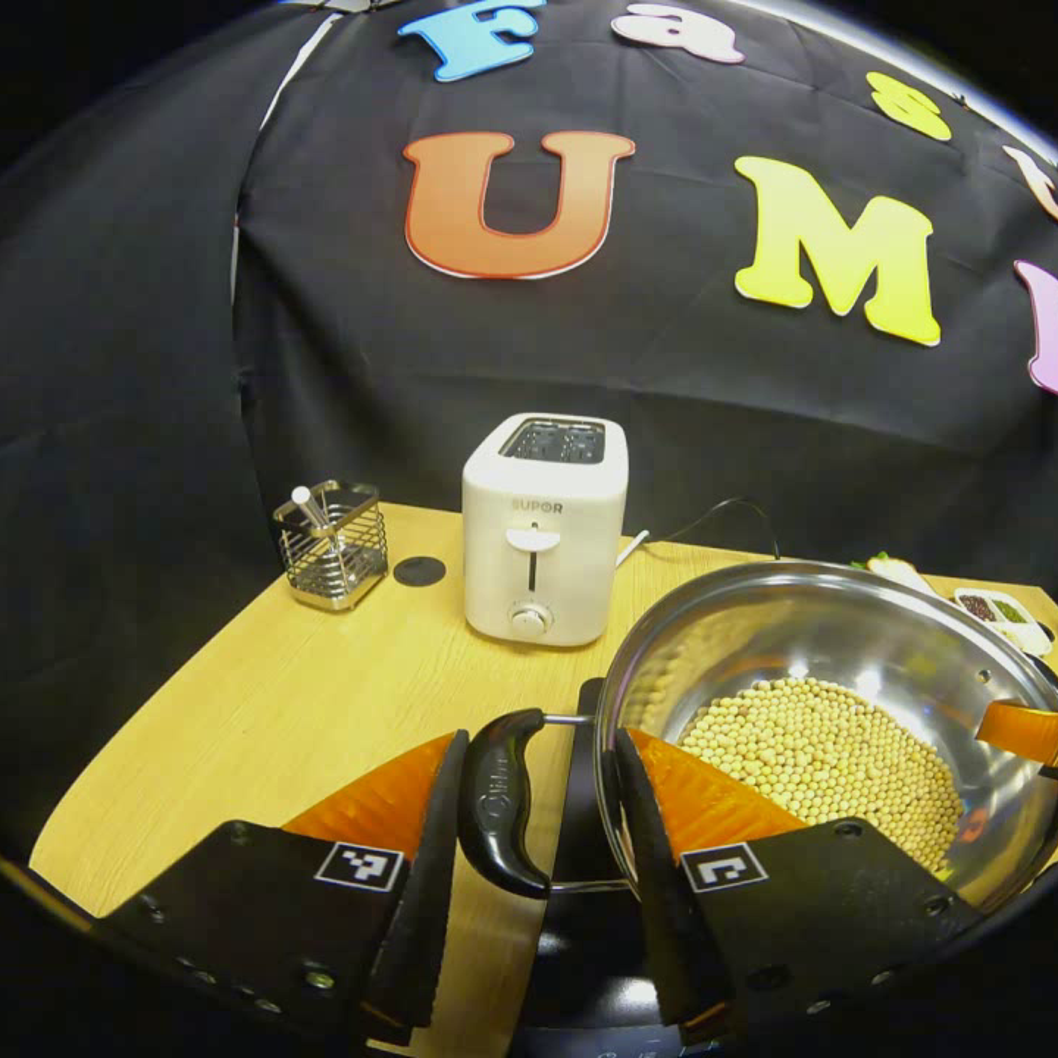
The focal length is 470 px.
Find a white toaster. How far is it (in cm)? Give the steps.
Location: (542, 475)
Edge pixels: (463, 520), (619, 536)
Size in the image = √((619 − 463)² + (536 − 520)²) = 157 px
Actual size ≈ 11.7 cm
Depth = focal length × actual size ÷ size in the image = 470 × 11.7 ÷ 157 = 35.0 cm
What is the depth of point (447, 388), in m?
0.68
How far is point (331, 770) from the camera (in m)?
0.25
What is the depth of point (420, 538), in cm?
55.5
